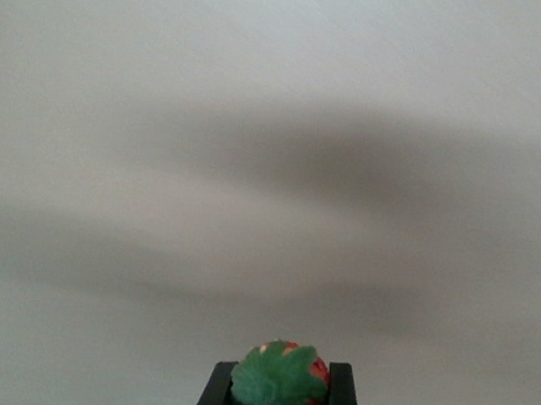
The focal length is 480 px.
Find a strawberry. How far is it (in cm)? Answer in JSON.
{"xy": [281, 380], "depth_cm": 13.5}
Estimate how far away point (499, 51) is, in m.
0.200
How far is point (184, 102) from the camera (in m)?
0.212
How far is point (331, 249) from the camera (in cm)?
23.0
